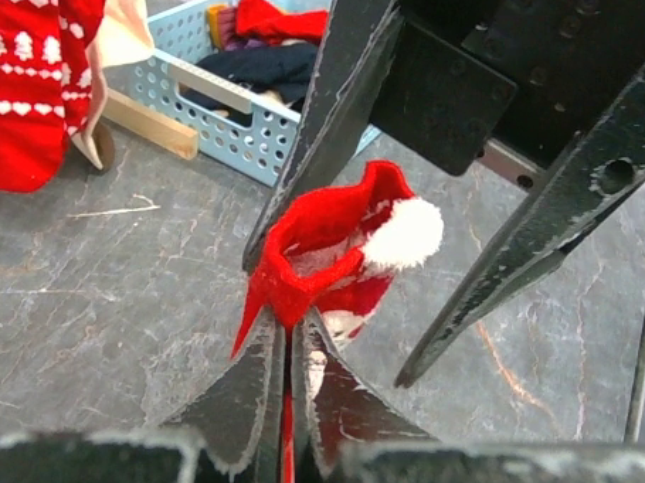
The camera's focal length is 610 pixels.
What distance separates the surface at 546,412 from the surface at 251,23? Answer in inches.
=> 17.6
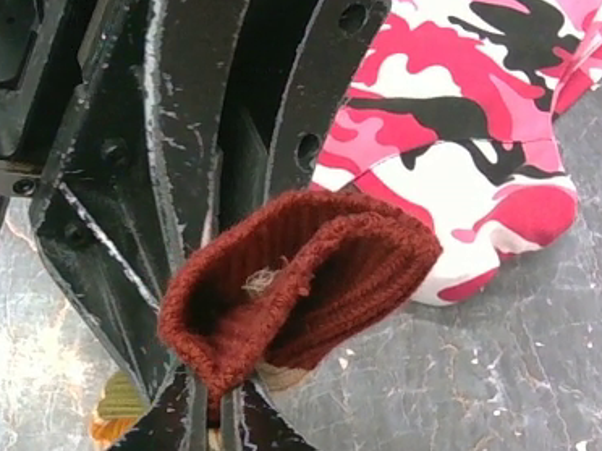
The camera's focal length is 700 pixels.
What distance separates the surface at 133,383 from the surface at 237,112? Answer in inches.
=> 2.9
